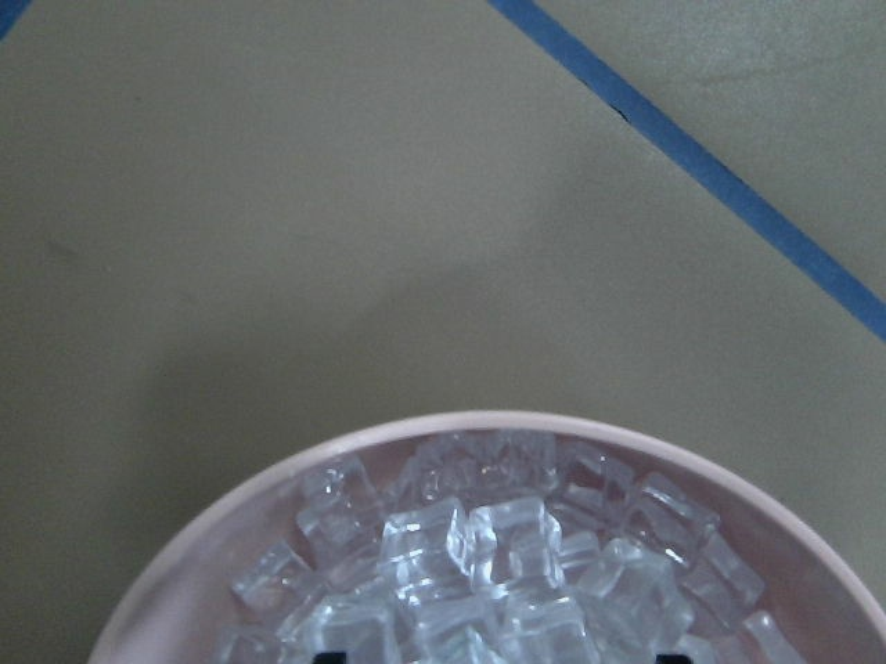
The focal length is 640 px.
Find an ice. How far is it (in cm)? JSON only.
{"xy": [515, 531], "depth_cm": 18.2}
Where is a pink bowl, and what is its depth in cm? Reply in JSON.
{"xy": [168, 621], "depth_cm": 17.2}
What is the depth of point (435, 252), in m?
0.230
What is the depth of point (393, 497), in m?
0.192
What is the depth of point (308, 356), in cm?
23.5
